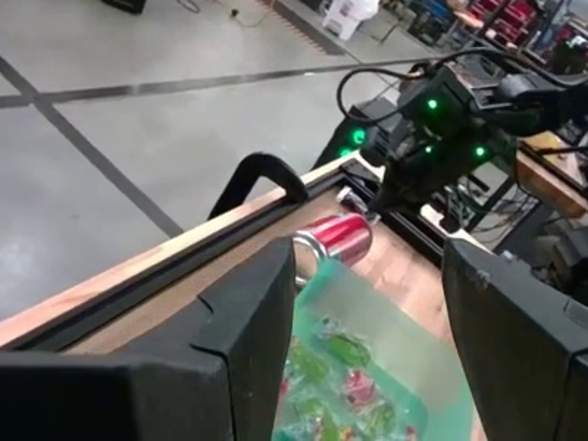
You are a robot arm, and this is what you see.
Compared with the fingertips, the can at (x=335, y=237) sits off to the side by 0.006 m left.
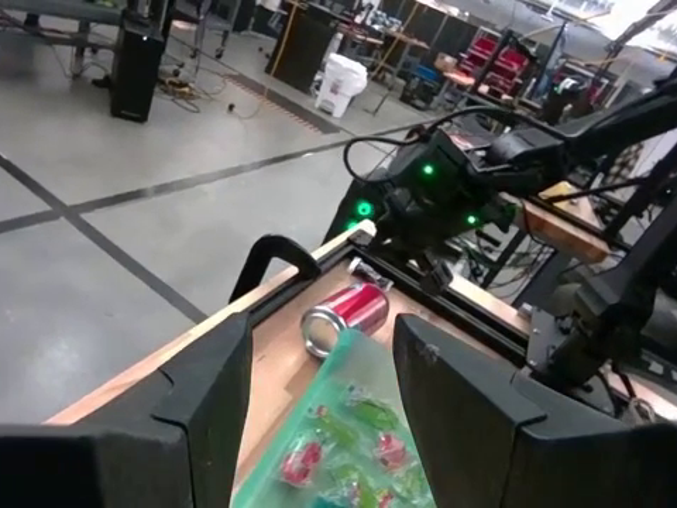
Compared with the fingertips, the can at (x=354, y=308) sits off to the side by 0.067 m right.
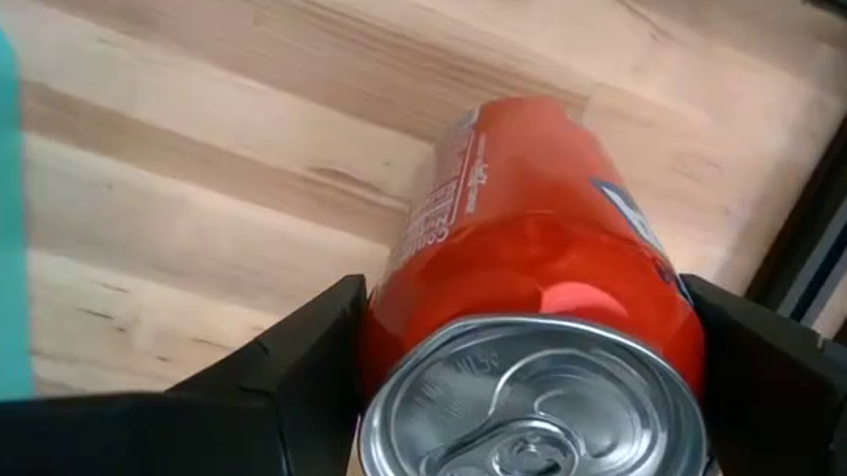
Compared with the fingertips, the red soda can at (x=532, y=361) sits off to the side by 0.004 m left.
